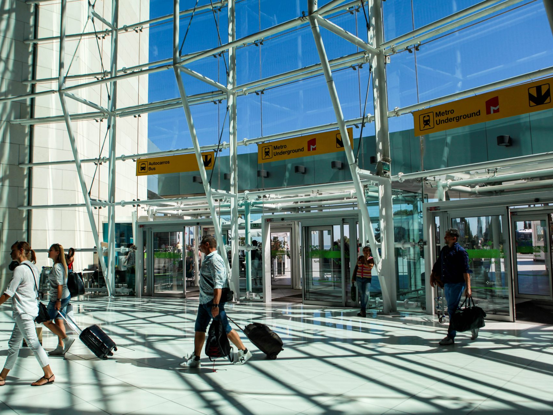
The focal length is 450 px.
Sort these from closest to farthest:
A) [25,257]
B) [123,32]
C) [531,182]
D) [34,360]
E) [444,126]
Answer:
1. [25,257]
2. [34,360]
3. [444,126]
4. [531,182]
5. [123,32]

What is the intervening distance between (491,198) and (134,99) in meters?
13.2

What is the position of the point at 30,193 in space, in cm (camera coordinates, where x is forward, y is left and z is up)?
(1463, 812, 45)

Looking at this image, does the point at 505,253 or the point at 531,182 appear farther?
the point at 531,182

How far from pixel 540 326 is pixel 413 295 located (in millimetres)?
2377

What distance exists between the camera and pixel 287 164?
12.7m

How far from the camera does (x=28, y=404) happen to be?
3.88m

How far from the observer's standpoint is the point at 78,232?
49.9ft

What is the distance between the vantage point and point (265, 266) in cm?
1118

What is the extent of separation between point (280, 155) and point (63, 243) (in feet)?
26.7

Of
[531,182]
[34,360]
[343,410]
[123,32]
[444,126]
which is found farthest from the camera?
[123,32]

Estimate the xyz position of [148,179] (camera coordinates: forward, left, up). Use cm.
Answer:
(1535, 443, 97)

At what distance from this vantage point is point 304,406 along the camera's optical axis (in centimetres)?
374

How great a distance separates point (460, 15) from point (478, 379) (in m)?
5.69

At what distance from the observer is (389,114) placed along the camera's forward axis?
10051 mm

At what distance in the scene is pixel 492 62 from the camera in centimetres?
908

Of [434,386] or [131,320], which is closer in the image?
[434,386]

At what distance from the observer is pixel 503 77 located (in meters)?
8.82

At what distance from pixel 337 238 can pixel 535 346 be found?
4.93 m

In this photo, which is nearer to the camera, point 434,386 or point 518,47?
point 434,386

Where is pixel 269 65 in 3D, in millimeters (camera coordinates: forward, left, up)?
(12366, 191, 3913)

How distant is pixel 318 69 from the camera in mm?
10796

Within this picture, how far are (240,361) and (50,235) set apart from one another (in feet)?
39.4
